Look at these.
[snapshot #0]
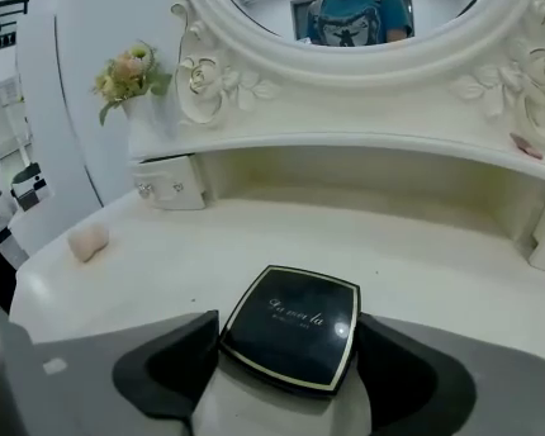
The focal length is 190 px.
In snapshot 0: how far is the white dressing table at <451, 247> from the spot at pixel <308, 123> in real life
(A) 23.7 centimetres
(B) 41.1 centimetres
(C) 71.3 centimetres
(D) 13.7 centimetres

(A) 23.7 centimetres

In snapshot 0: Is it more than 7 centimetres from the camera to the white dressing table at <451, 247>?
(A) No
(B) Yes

(B) Yes

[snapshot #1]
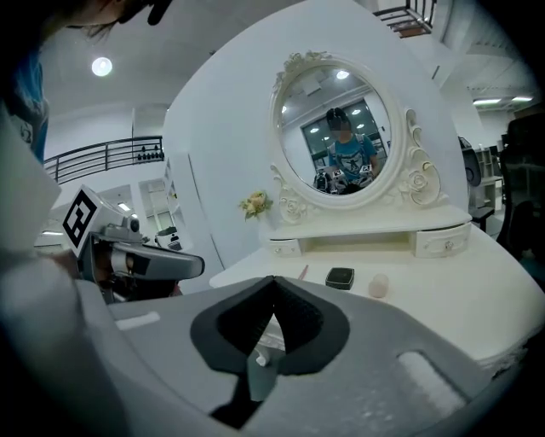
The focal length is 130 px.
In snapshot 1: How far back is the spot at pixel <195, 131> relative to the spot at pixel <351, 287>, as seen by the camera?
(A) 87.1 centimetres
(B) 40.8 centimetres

(A) 87.1 centimetres

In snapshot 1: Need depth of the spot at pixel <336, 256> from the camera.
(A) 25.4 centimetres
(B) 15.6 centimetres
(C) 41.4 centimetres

(C) 41.4 centimetres

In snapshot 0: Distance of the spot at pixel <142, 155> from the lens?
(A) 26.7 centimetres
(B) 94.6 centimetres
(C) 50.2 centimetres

(A) 26.7 centimetres

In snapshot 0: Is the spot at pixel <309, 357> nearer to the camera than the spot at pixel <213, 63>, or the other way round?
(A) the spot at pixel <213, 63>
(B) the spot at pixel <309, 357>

(B) the spot at pixel <309, 357>

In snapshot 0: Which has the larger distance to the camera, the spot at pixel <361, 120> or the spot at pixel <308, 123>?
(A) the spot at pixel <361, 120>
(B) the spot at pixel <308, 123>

(B) the spot at pixel <308, 123>

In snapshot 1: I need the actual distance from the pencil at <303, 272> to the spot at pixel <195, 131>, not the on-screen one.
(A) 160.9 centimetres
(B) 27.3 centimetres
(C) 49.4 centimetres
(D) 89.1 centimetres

(A) 160.9 centimetres

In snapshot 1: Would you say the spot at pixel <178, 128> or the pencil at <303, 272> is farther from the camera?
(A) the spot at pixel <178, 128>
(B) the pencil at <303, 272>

(A) the spot at pixel <178, 128>

